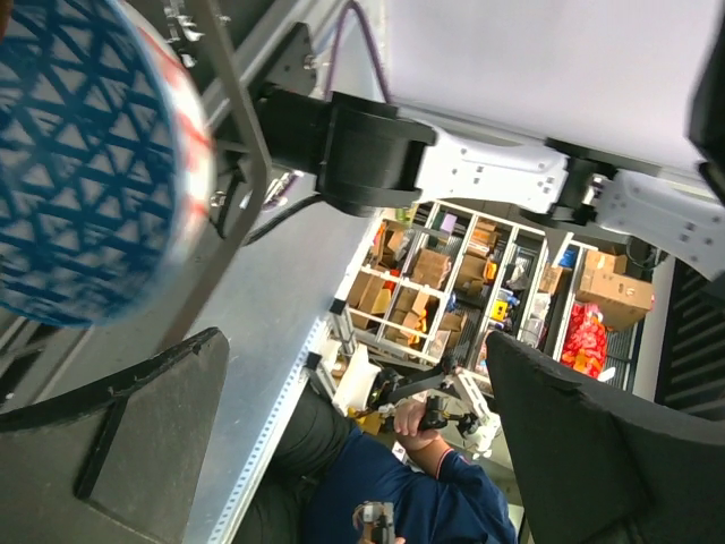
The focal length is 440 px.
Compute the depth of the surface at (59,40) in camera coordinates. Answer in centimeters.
The depth is 12 cm.
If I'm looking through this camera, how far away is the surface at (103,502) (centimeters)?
It's 8 cm away.
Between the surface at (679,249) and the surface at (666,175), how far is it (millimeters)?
It comes to 340 mm.
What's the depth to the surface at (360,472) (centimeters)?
103 cm, roughly.
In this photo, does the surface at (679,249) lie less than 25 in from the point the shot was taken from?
yes
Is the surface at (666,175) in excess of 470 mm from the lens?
yes
